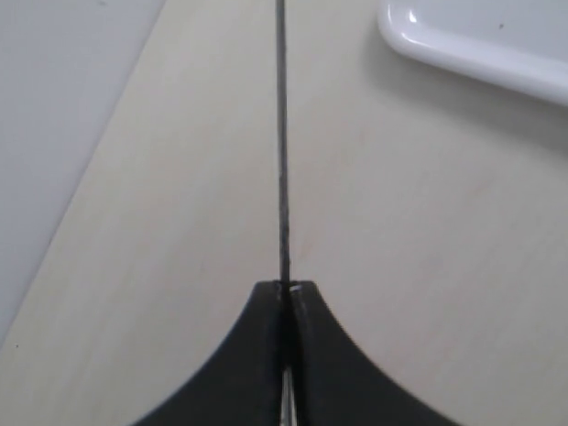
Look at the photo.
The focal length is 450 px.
Compared with the spot at 271,339, is the spot at 551,340 closer to the camera? True or false?
=> false
For this image, is the spot at 39,114 less than 20 centimetres away from the camera? True or false?
=> false
Estimate the distance that separates the spot at 243,115 and the spot at 10,17. Use centimeters. Round it. Write numbers in words.
=> seventeen centimetres
